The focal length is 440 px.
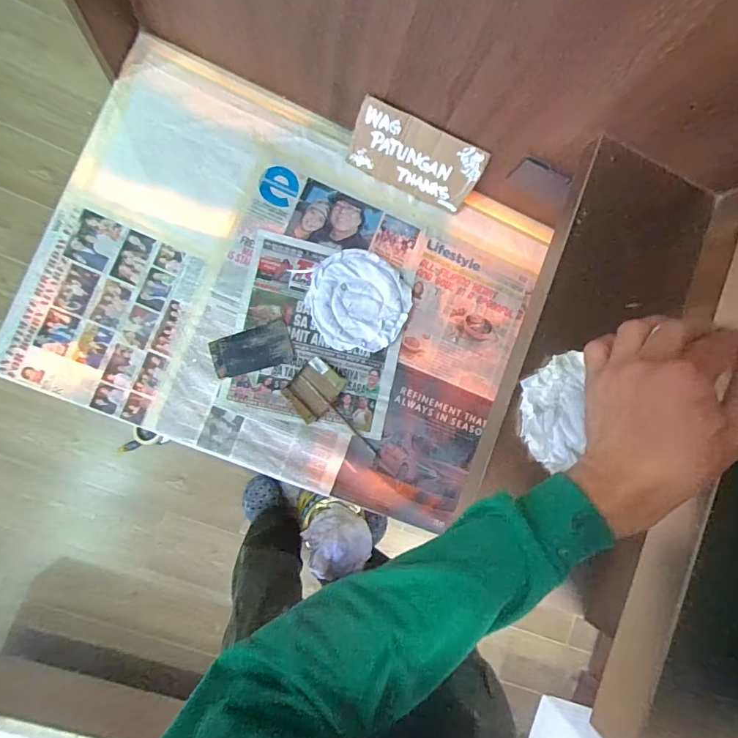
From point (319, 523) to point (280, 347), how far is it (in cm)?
53.3

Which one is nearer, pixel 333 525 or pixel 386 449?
pixel 386 449

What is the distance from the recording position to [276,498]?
1282mm

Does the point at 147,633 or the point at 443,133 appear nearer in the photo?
the point at 443,133

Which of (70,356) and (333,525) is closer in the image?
(70,356)

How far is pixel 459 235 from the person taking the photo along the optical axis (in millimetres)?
845

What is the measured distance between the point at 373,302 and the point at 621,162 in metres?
0.416

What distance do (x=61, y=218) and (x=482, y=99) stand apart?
0.713 m

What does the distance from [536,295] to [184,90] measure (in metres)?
0.684

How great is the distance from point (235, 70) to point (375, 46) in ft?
0.981

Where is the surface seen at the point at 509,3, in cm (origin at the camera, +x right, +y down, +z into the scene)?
(15.8, -41.5, 51.5)

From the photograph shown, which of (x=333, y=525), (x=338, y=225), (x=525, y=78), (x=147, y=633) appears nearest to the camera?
(x=525, y=78)

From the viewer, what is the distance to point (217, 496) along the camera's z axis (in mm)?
1703

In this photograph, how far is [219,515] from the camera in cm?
168.7

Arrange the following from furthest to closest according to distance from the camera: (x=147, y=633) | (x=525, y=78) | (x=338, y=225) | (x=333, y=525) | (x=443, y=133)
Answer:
(x=147, y=633), (x=333, y=525), (x=338, y=225), (x=443, y=133), (x=525, y=78)

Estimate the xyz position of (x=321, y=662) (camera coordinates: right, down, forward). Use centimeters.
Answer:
(-3.2, 19.5, 28.1)

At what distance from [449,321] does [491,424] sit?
29.4 centimetres

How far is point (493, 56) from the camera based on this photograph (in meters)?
0.584

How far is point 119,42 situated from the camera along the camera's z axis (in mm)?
731

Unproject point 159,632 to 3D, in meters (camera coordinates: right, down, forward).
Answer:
(-0.775, 0.974, 1.555)

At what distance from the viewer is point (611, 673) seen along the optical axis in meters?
0.292

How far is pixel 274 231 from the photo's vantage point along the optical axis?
794 mm

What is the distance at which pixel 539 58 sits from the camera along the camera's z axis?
1.863ft
